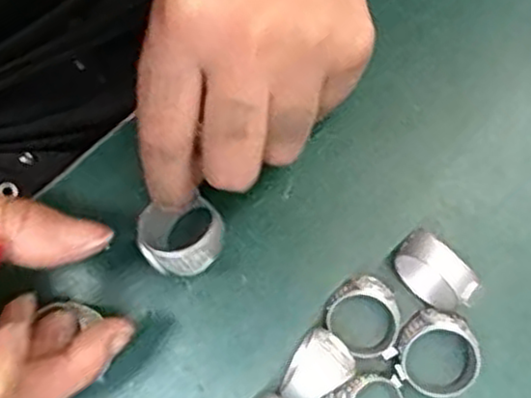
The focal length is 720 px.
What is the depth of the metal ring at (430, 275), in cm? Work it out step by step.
Edge pixels: (400, 243), (468, 303)
Real size: about 3.0 cm
Size in the image = sqrt((468 - 400)^2 + (303 - 243)^2) = 91 px
Distance = focal length * real size / size in the image = 720 * 3.0 / 91 = 23.7 cm
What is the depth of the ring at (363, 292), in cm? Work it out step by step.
Edge pixels: (334, 291), (393, 348)
Real size: about 2.7 cm
Size in the image = sqrt((393 - 334)^2 + (348 - 291)^2) = 82 px
Distance = focal length * real size / size in the image = 720 * 2.7 / 82 = 23.7 cm
